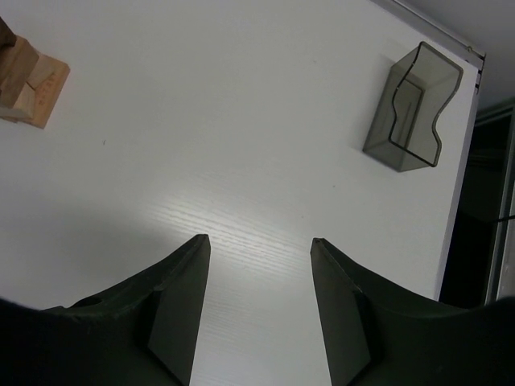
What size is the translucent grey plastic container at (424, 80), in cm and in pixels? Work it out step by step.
Actual size ≈ 17.6 cm
Edges: (395, 169), (436, 50)
Size in the image = √((436 - 395)² + (169 - 50)²) = 126 px
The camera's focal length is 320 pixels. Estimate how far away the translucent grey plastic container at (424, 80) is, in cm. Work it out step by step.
Distance from the camera = focal length · actual size / size in the image = 320 · 17.6 / 126 = 44.7 cm
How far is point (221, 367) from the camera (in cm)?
36.8
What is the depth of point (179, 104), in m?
0.38
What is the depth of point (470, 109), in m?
0.54
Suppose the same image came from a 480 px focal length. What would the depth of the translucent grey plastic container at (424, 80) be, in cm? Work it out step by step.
Distance from the camera = focal length · actual size / size in the image = 480 · 17.6 / 126 = 67.0 cm
